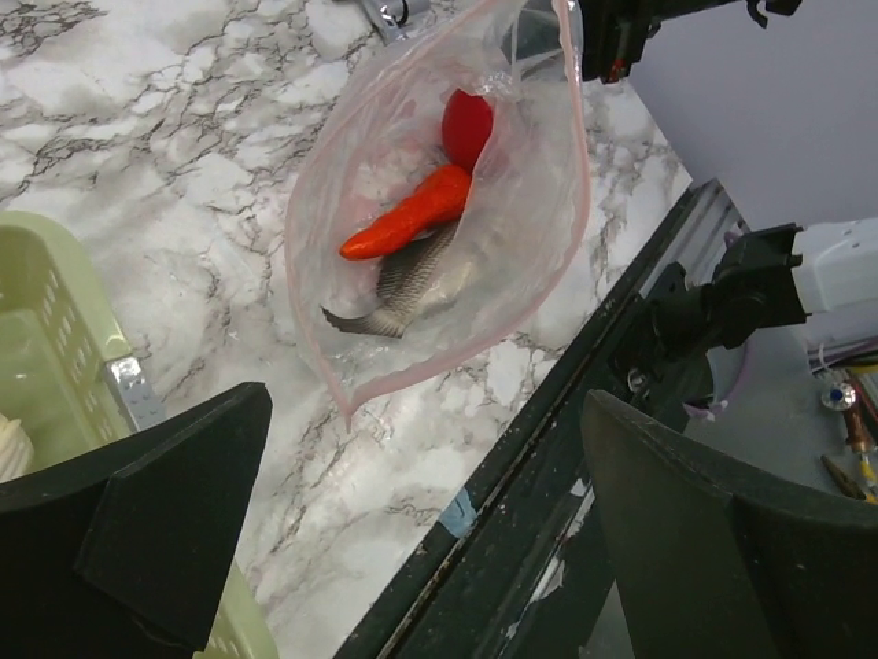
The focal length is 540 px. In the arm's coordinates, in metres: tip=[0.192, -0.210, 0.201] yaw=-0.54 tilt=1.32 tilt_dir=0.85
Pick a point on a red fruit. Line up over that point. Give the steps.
Red fruit: at (468, 120)
Going straight down, the gripper lands at: (243, 479)
Gap right in the picture: about 0.113 m
Gap up in the picture: about 0.261 m
Picture right, in the arm's axes = (cos(yaw), sin(yaw)) = (cos(-0.54), sin(-0.54)) = (0.858, -0.514)
Picture up, in the arm's axes = (-sin(yaw), cos(yaw)) = (0.514, 0.858)
Move = gap right * picture right + gap up * picture up = 0.113 * (0.858, -0.514) + 0.261 * (0.514, 0.858) = (0.231, 0.166) m
New position = tip + move = (0.192, -0.210) + (0.231, 0.166) = (0.423, -0.044) m
Length of the move = sqrt(0.231^2 + 0.166^2) = 0.284 m
Lined up to begin with (within 0.02 m)? 0.284 >= 0.02, so no
